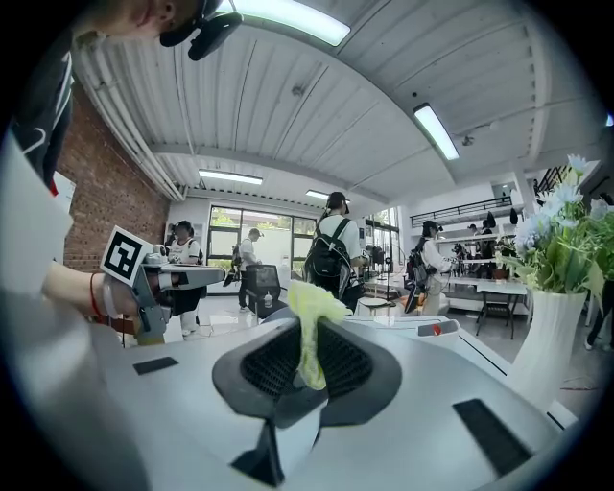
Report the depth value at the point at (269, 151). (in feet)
Somewhere near 7.4 ft.
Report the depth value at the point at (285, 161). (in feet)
Somewhere near 8.3 ft.
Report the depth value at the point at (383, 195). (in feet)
Somewhere near 12.4 ft.
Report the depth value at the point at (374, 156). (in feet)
Somewhere near 7.4 ft.
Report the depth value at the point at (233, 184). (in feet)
Somewhere near 10.9 ft.
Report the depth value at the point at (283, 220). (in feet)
Somewhere near 15.5 ft.
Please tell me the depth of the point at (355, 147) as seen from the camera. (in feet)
About 6.8 ft.
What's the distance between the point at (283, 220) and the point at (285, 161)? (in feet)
It comes to 7.7 ft.
